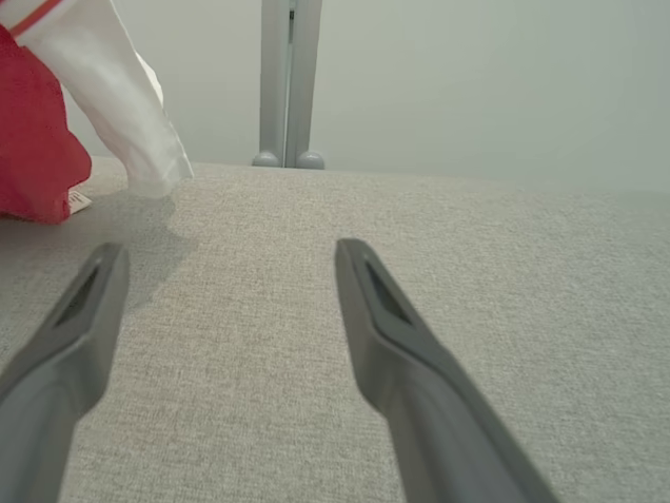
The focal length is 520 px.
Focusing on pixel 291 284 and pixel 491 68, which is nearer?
pixel 291 284

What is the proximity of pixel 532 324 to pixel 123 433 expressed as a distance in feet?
0.683

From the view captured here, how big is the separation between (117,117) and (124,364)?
0.129 m

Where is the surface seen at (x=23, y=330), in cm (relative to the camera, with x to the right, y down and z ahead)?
(-15.3, 4.1, 23.5)

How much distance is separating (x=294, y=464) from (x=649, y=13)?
27.62 inches

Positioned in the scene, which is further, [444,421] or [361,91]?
[361,91]

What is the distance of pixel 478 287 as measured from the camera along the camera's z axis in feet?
1.037

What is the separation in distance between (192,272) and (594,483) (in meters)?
0.201

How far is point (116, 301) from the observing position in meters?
0.090

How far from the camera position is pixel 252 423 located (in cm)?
21.9

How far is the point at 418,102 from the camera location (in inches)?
28.59

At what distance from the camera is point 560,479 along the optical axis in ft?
0.742

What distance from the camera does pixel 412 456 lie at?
7.8 cm

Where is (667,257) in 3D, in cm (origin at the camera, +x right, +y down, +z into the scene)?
(20.1, 0.3, 37.3)

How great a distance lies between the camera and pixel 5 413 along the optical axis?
0.062m

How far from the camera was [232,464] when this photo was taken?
0.203 m

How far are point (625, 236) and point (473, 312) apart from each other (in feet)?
0.509

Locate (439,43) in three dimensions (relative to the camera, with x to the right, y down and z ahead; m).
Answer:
(0.130, -0.261, 0.684)

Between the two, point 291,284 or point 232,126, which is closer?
point 291,284

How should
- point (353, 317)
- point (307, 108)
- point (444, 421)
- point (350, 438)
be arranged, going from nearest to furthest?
point (444, 421)
point (353, 317)
point (350, 438)
point (307, 108)

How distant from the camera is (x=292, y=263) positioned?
31.0 centimetres

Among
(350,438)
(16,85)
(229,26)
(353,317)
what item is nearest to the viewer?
(353,317)

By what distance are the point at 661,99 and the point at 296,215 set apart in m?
0.589
